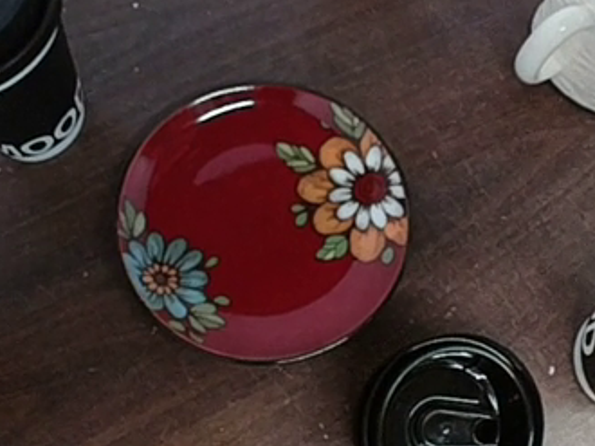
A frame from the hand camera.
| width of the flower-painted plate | 15 centimetres |
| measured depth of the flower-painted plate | 33 centimetres |
